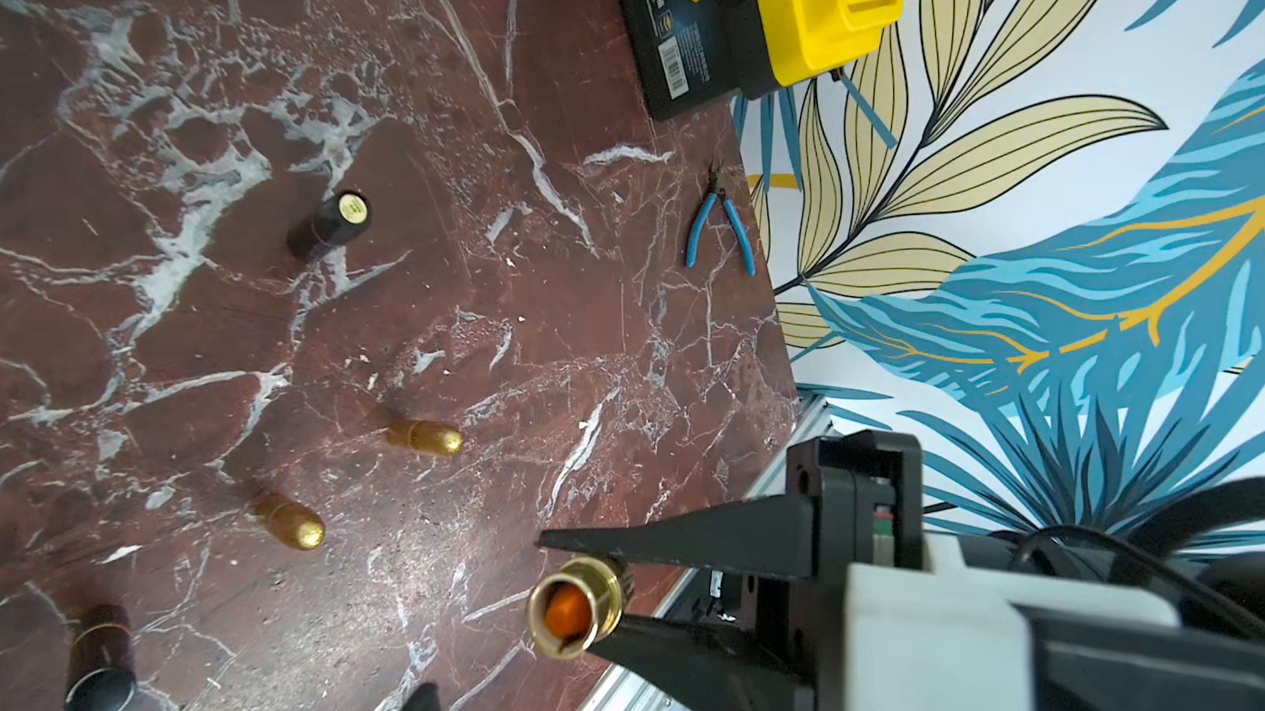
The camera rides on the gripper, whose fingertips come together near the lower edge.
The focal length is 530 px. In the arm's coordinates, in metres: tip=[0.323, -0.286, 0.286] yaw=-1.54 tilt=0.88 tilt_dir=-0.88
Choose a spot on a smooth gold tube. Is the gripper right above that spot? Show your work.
Smooth gold tube: at (436, 438)
Where the gripper would land: (272, 524)
Gap right in the picture ≈ 0.077 m
Gap up in the picture ≈ 0.037 m
Picture right, in the arm's axes = (cos(yaw), sin(yaw)) = (cos(-1.54), sin(-1.54)) = (0.031, -1.000)
Picture up, in the arm's axes = (-sin(yaw), cos(yaw)) = (1.000, 0.031)
Move = gap right × picture right + gap up × picture up = 0.077 × (0.031, -1.000) + 0.037 × (1.000, 0.031) = (0.039, -0.076) m
Target = tip + move = (0.323, -0.286) + (0.039, -0.076) = (0.362, -0.362) m
Distance to move = √(0.039² + (-0.076)²) = 0.085 m
Lined up (within 0.02 m)? 0.085 ≥ 0.02, so no
